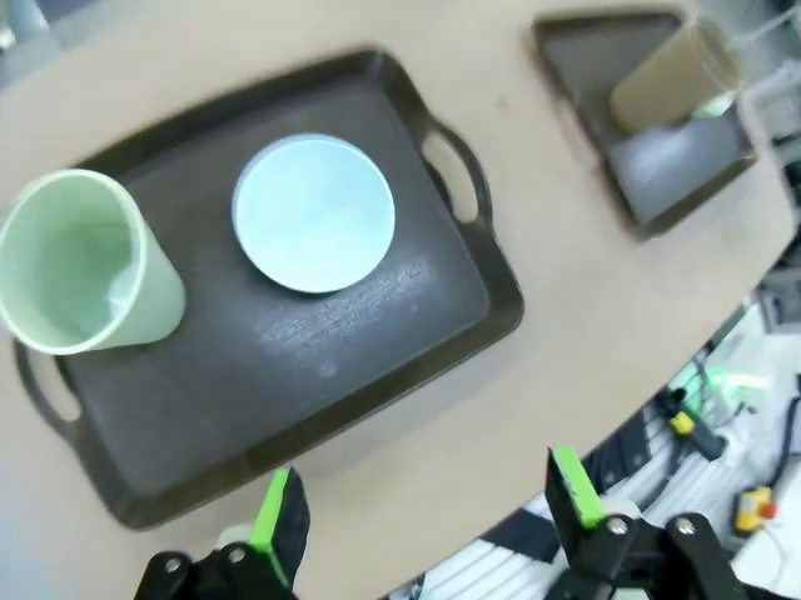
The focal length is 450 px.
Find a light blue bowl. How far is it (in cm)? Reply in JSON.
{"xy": [313, 199], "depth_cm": 31.2}
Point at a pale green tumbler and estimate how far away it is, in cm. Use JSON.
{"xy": [90, 281], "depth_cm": 27.3}
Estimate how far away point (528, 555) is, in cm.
53.8
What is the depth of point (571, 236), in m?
0.44
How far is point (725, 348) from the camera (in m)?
0.69
